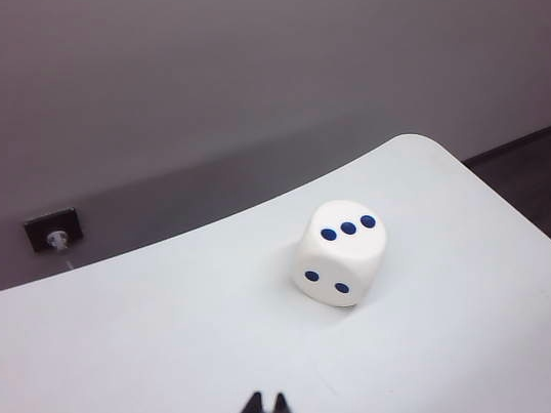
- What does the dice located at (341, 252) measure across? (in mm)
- 80 mm.
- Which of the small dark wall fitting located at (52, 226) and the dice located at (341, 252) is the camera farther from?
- The small dark wall fitting.
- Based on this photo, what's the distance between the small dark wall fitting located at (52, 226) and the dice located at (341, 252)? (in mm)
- 654 mm.
